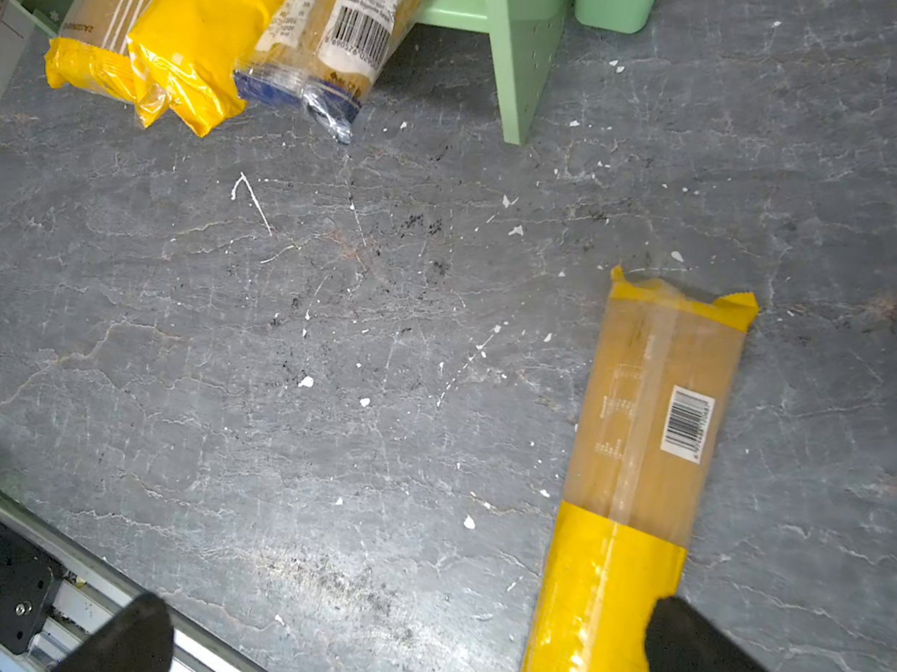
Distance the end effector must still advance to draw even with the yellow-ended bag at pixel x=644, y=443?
I'd say 17.2 cm.
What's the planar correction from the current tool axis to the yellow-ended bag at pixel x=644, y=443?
It's 13.4 cm to the right and 9.4 cm down.
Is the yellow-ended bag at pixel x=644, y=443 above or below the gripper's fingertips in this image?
In the image, the yellow-ended bag at pixel x=644, y=443 is above the gripper's fingertips.
